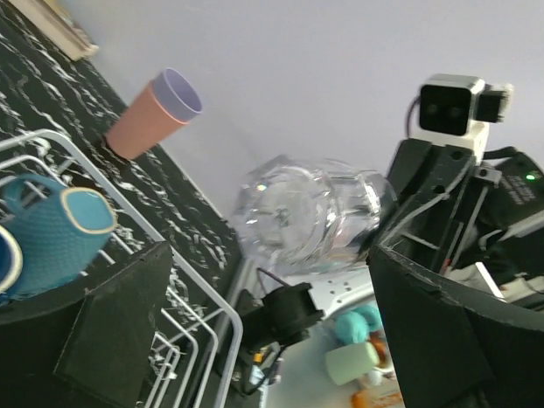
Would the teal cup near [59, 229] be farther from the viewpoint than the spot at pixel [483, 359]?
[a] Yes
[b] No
a
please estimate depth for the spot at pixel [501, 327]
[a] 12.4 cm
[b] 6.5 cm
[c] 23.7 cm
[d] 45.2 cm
b
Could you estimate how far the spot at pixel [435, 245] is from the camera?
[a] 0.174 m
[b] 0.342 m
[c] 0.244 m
c
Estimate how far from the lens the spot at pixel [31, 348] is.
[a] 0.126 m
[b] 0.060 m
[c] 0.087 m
b
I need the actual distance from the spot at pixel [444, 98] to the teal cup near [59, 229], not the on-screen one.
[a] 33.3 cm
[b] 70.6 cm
a
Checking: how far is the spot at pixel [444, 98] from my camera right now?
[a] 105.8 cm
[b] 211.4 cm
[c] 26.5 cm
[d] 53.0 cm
c
